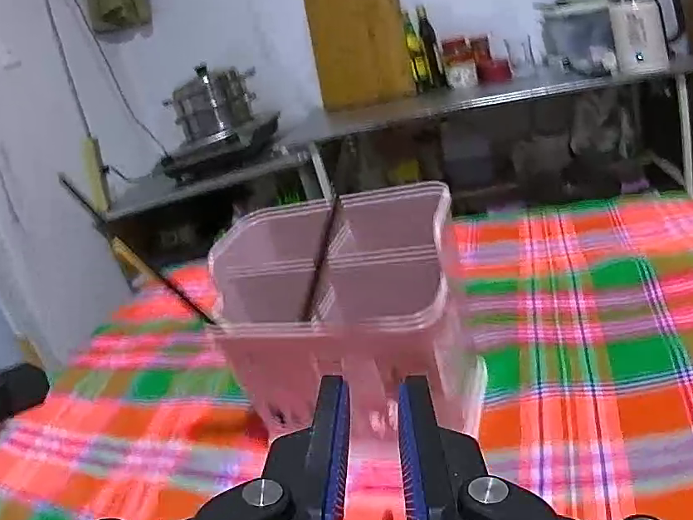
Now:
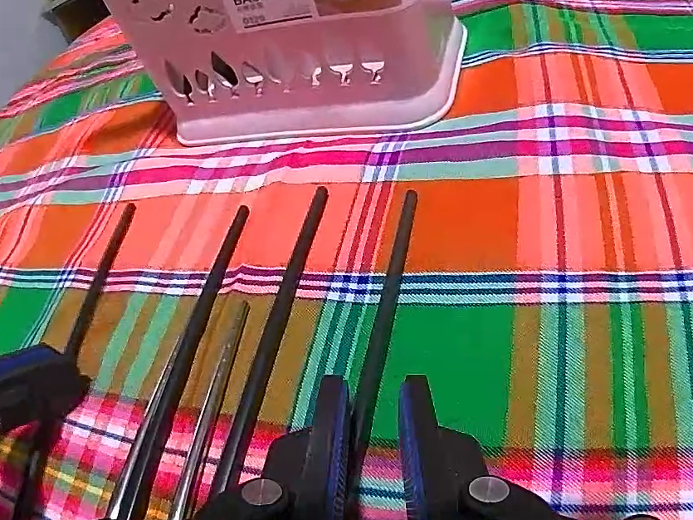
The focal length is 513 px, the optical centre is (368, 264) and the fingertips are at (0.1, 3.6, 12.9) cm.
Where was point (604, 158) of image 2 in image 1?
[573, 490]
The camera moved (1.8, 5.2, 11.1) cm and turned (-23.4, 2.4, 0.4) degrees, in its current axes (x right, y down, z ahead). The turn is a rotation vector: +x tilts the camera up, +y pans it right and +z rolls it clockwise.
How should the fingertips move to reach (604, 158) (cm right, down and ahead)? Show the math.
Match in image 1: (573, 490)
Lens distortion: too large to triangulate
Depth ≈ 16.6 cm
Right of the camera ≈ 8.4 cm
Down from the camera ≈ -3.8 cm
Offset = (right, down, depth) - fingertips = (8.4, -3.8, 16.6) - (0.1, 3.6, 12.9) = (8.3, -7.4, 3.7) cm
Between the fingers? no
